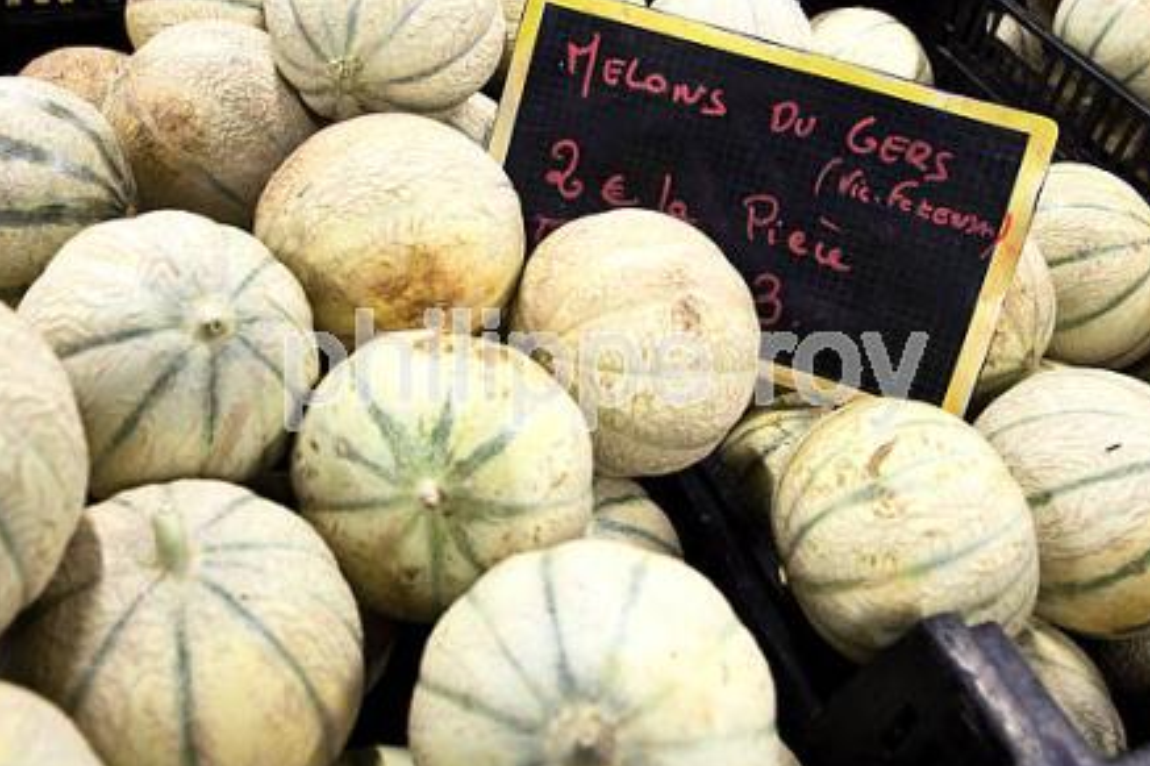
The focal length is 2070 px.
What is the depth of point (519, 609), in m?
0.774
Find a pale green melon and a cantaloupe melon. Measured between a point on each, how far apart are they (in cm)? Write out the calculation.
Pale green melon: pixel (198, 646), depth ~ 77.0 cm
Cantaloupe melon: pixel (593, 688), depth ~ 75.2 cm
Difference across the image ~ 14.8 cm
Depth difference = 77.0 - 75.2 = 1.8 cm
Straight-line distance = sqrt(difference across the image**2 + depth difference**2) = sqrt(14.8**2 + 1.8**2) = 14.9 cm
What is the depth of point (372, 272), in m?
0.909
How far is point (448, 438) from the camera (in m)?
0.832
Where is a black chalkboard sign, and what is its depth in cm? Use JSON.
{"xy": [782, 182], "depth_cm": 101.2}
